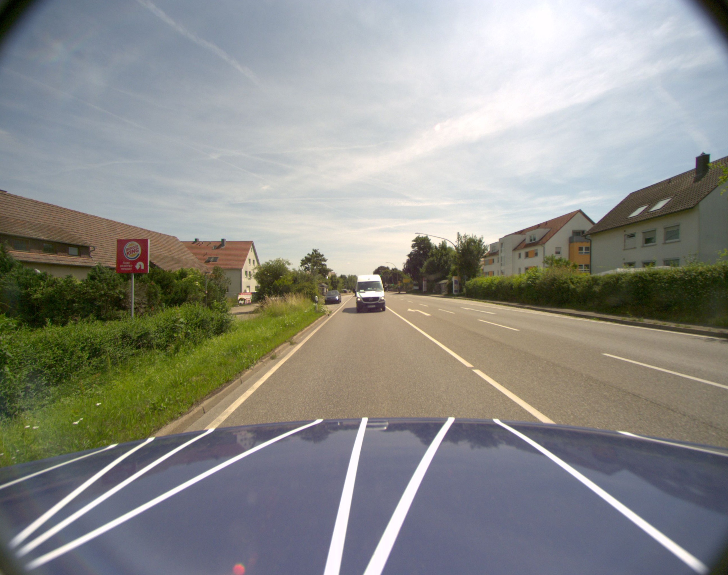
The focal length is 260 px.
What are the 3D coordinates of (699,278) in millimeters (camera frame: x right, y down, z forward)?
(10578, -370, 8101)

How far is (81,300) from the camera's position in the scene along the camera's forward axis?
1503cm

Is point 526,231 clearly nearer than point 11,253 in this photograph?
No

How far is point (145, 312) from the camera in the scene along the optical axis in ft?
60.0

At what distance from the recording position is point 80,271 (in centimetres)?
2192

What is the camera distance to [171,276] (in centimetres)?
2036

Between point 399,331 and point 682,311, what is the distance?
9586 millimetres

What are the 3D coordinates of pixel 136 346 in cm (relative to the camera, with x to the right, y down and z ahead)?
(-594, 146, 663)

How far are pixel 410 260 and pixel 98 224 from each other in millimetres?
54721

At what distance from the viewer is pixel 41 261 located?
19.0m

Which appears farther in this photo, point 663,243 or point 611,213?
point 611,213

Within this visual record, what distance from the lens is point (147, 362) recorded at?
6151mm

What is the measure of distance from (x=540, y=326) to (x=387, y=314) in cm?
815

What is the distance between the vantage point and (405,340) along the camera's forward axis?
8032 mm

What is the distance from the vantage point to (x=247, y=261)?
50082mm

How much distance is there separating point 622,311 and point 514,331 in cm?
614

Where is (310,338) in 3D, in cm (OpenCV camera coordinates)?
(-191, 166, 883)

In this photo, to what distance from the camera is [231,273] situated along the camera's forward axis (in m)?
48.3

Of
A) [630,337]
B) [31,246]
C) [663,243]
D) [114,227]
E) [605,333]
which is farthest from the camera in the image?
[114,227]

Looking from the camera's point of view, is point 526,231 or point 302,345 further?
point 526,231

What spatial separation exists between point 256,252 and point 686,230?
59.9 metres

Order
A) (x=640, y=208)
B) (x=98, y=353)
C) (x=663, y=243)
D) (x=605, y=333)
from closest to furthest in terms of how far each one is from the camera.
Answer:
(x=98, y=353) < (x=605, y=333) < (x=663, y=243) < (x=640, y=208)

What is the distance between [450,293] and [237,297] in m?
34.5
